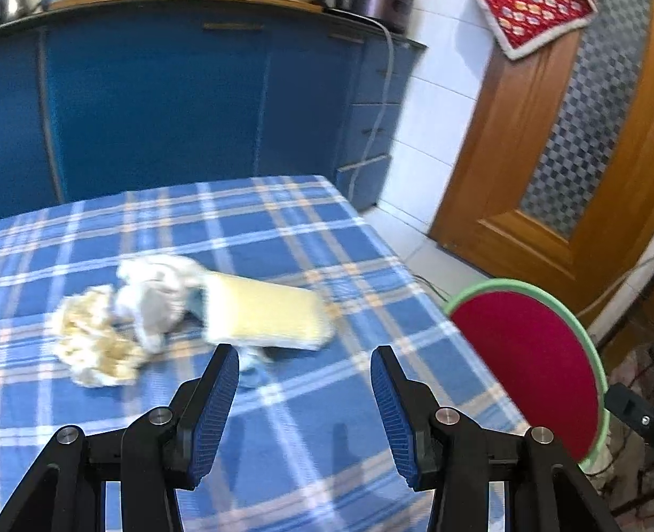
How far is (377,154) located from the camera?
50.01 inches

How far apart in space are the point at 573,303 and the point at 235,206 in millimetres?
1360

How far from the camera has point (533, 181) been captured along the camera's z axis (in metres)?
1.013

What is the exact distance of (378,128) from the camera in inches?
46.02

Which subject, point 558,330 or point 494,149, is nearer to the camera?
point 558,330

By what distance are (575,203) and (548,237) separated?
0.179 meters

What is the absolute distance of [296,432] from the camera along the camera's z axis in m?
0.173

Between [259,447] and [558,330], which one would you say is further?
[558,330]

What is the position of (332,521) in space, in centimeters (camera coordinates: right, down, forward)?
(0.5, 13.3, 13.5)

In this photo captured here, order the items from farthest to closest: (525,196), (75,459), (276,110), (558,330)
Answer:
(525,196) > (276,110) > (558,330) > (75,459)

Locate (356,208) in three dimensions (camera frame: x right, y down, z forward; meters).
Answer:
(0.128, -0.243, 1.382)

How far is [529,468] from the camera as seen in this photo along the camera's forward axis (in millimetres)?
57

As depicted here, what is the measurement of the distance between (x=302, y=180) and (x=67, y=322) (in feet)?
1.062

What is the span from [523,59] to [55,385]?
1328mm

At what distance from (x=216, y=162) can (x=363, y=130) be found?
0.612 m

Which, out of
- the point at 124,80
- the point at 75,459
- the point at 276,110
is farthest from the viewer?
the point at 276,110

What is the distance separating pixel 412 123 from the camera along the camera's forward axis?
4.089 ft

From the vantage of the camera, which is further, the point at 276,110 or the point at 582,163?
the point at 582,163

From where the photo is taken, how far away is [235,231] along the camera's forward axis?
303 millimetres

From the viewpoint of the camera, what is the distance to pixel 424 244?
1.381 metres

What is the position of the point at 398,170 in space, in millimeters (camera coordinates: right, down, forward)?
(317, -420, 1394)

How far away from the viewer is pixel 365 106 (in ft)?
3.334

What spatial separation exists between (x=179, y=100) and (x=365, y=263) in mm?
483
